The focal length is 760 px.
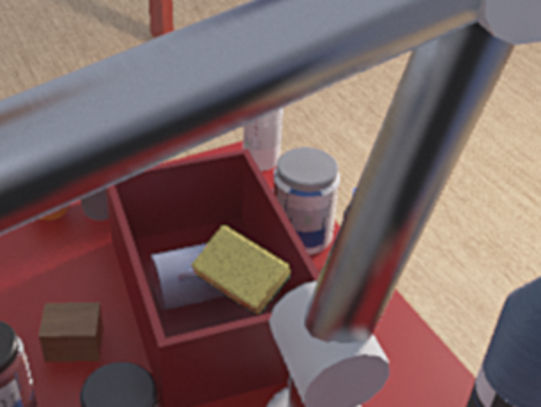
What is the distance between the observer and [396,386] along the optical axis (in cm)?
89.9

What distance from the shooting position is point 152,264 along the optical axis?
0.961m

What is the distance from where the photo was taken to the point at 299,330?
0.706 metres

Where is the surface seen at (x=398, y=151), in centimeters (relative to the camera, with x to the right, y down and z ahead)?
(9.6, -3.9, 57.3)

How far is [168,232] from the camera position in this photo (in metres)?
1.079

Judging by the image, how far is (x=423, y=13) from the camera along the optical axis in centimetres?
45.9

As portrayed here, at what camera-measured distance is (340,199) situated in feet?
8.661

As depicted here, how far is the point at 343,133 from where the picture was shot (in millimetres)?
2945

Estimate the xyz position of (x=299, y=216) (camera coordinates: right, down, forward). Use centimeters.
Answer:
(3.8, 1.8, 100.9)

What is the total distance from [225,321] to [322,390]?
290 millimetres

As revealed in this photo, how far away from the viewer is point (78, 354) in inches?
35.21
